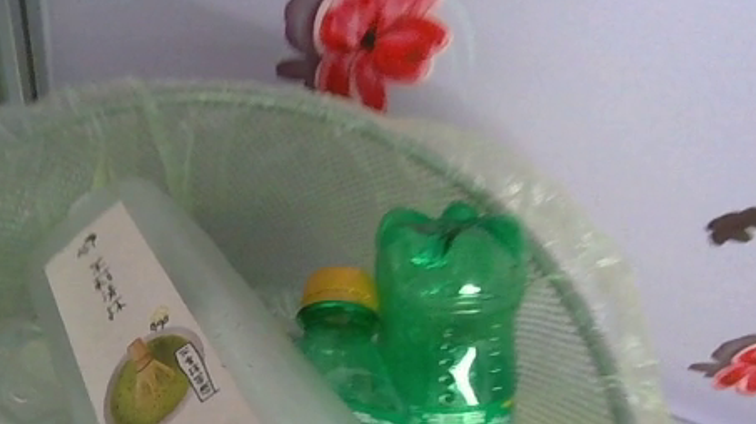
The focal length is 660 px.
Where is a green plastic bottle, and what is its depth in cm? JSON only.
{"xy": [453, 269], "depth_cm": 23.3}
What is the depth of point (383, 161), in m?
0.275
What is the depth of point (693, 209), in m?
0.415
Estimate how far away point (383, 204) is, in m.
0.290
